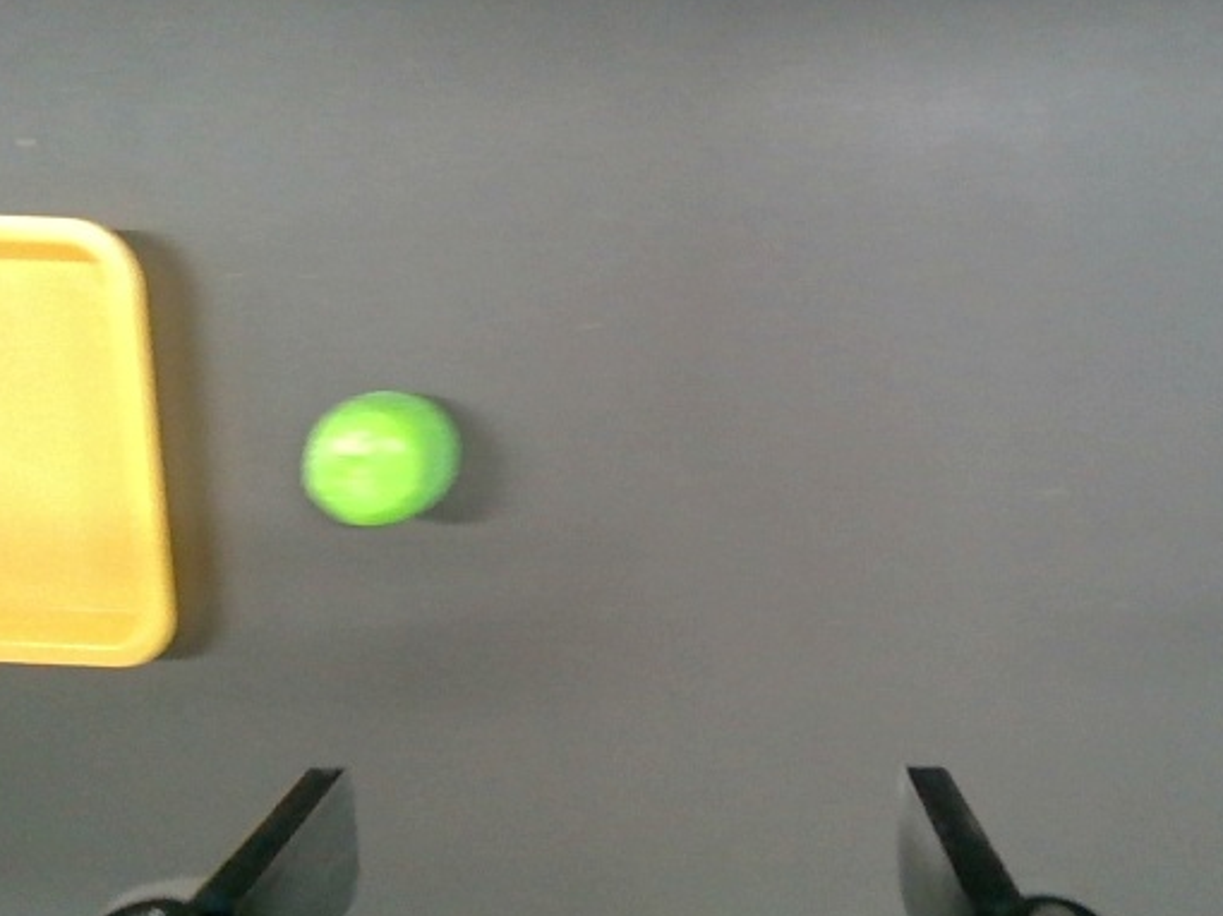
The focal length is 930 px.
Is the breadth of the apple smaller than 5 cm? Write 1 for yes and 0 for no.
0
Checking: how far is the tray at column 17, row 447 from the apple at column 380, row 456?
In the real scene, the tray and the apple are separated by 25.5 cm, point to point.
